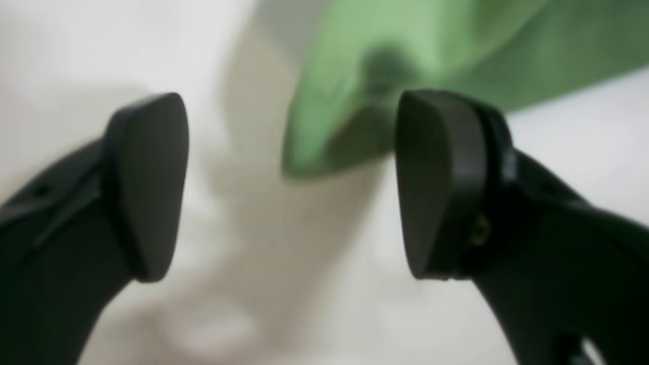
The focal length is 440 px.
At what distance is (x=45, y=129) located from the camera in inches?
5.94

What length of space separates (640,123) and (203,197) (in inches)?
5.50

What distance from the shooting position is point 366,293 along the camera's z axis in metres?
0.146

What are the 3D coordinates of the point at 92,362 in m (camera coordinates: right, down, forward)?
(-0.085, 0.066, 0.162)

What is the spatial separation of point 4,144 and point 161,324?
87 millimetres

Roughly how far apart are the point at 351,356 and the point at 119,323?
83 mm

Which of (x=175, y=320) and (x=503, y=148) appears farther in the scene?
(x=175, y=320)

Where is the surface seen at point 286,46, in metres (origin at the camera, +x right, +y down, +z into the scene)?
(-0.012, -0.044, 0.137)

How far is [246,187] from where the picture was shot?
0.478ft

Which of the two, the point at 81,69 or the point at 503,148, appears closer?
the point at 503,148

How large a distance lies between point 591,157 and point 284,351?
11.6 cm

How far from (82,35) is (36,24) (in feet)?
0.060

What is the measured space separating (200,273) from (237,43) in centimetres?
7.9

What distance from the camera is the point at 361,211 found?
0.142 metres

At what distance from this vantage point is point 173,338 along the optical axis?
6.17 inches

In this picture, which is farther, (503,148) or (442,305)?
(442,305)

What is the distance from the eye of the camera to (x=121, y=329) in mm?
159

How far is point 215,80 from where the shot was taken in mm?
141

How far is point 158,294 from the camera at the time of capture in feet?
0.509

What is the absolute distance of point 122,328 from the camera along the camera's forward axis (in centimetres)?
15.9

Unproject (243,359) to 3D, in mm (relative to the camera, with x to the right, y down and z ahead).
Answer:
(-28, 60, 154)
